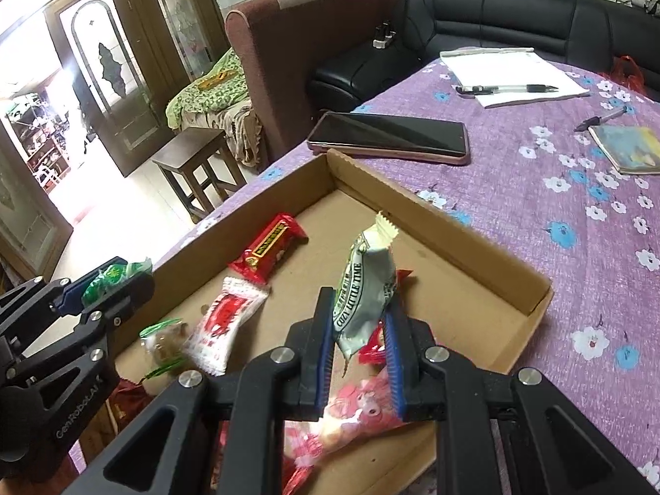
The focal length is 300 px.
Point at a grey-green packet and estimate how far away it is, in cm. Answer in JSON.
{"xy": [364, 289], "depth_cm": 9.2}
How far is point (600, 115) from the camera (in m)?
0.29
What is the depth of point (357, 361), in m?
0.16
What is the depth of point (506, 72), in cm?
38.1
